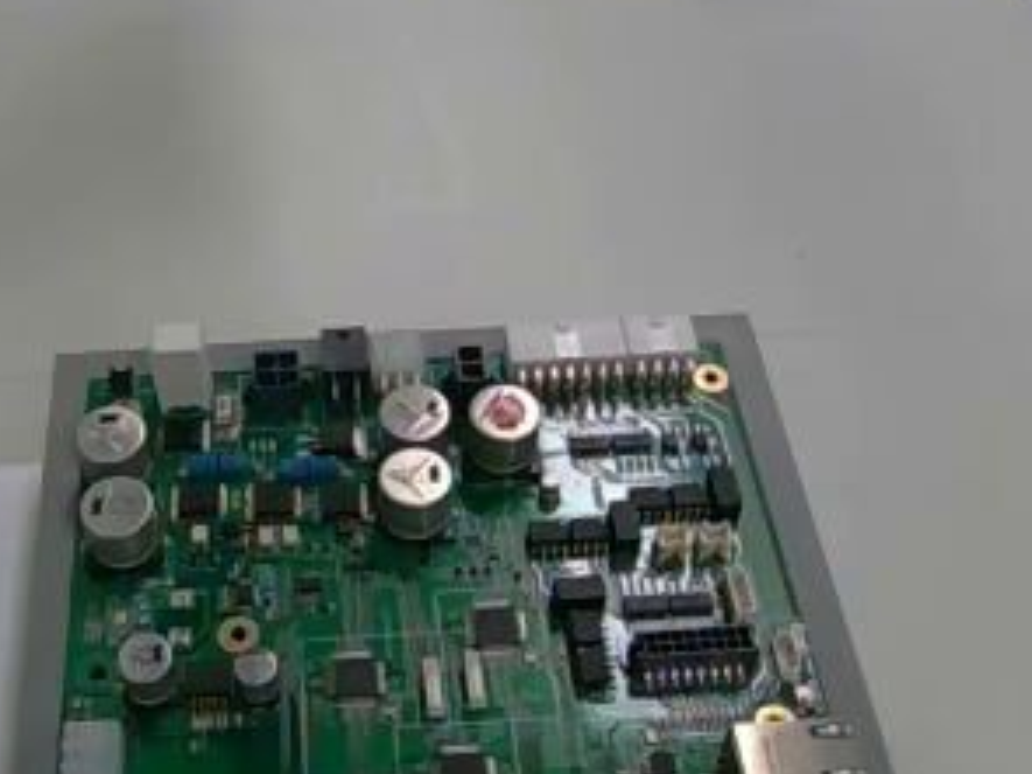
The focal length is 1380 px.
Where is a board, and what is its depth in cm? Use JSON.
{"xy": [299, 674], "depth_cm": 31.3}
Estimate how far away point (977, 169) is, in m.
0.64
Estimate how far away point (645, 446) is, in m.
0.35
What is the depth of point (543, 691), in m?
0.31
